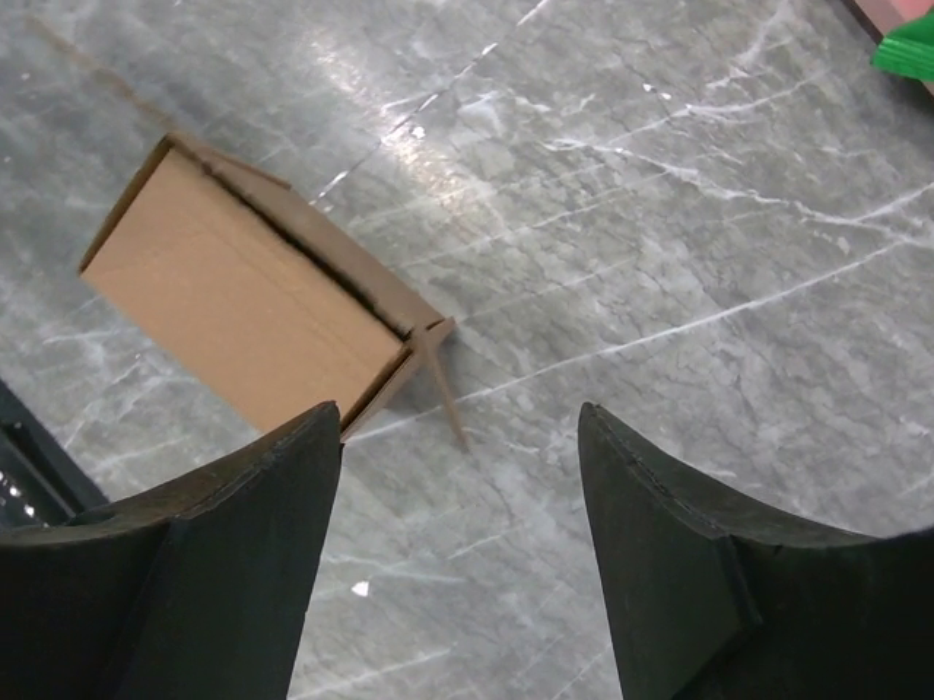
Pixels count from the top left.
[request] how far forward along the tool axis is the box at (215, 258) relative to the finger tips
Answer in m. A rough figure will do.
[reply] Close to 0.07 m.
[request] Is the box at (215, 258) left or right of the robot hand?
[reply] Hmm, left.
